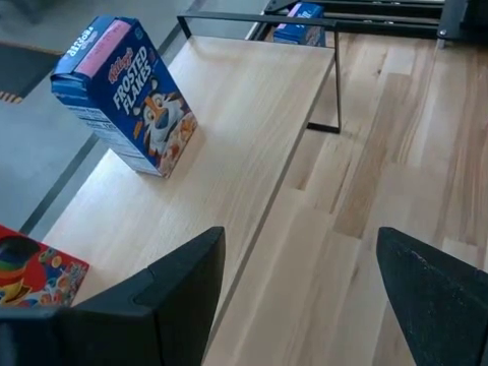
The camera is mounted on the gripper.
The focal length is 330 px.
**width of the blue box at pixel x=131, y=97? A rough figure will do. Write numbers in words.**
Eight centimetres.

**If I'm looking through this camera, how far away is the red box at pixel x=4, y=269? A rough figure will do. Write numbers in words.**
Twenty-two centimetres.

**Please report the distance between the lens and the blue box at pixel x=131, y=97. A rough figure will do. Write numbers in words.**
Twenty-five centimetres.

